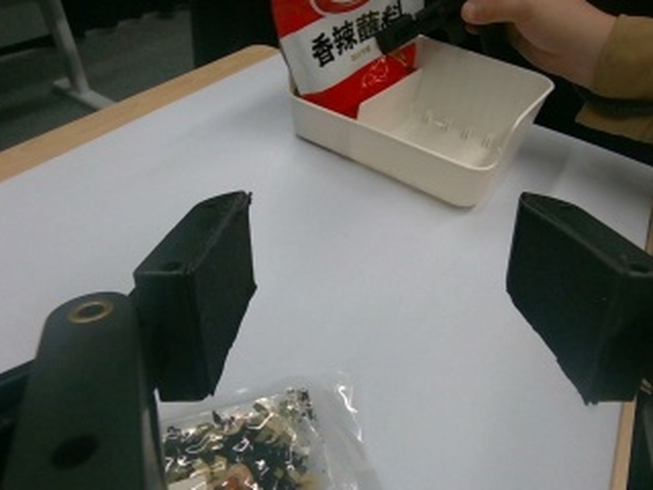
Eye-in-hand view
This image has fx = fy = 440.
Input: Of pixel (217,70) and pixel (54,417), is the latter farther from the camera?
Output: no
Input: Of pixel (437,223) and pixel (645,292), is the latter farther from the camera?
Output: no
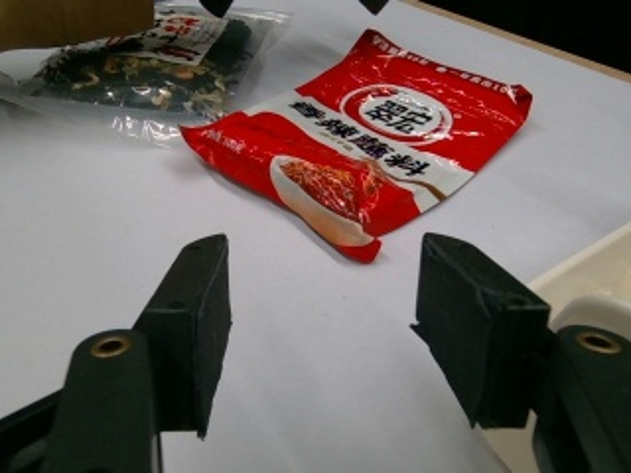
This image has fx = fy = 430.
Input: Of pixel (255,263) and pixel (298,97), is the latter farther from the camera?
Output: yes
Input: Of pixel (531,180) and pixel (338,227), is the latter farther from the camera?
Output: no
